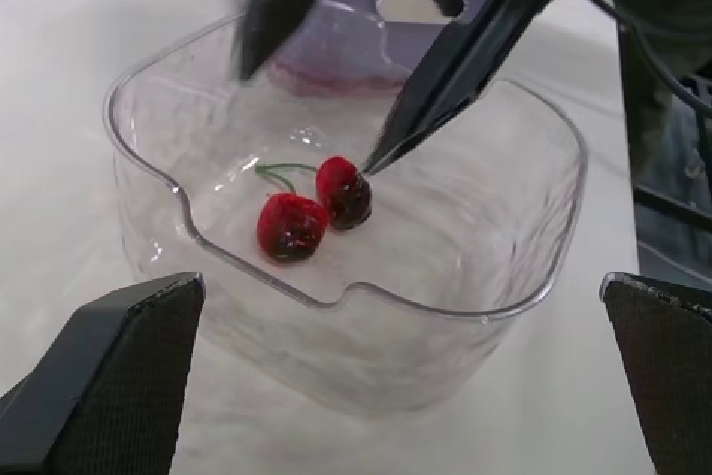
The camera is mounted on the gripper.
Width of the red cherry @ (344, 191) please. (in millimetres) ~23 mm
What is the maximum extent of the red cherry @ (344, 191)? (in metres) ~0.033 m
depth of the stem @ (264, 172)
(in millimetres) ~296 mm
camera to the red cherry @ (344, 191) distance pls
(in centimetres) ~27.3 cm
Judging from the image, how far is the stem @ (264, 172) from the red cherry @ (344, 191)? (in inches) ~1.9 in
